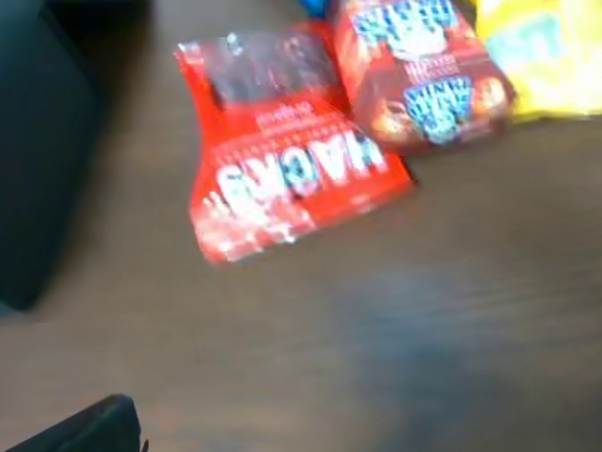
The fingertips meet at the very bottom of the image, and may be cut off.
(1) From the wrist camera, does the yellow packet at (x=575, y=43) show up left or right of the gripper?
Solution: Right
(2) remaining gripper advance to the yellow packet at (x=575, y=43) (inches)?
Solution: Approximately 9 in
